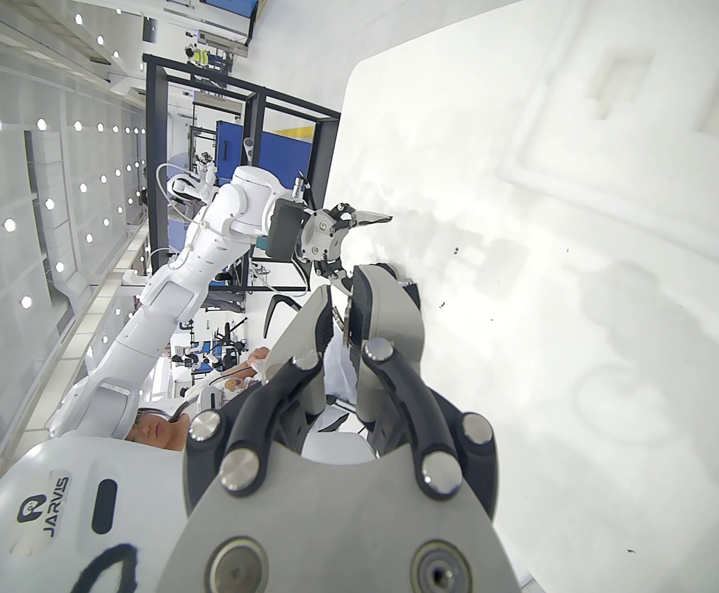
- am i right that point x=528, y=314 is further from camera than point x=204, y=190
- No
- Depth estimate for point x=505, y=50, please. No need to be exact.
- 31 cm
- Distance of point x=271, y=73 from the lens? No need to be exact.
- 403 cm
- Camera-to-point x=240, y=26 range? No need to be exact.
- 543 cm
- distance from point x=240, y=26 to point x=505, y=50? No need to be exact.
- 789 cm
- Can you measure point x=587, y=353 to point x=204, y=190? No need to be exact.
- 332 cm
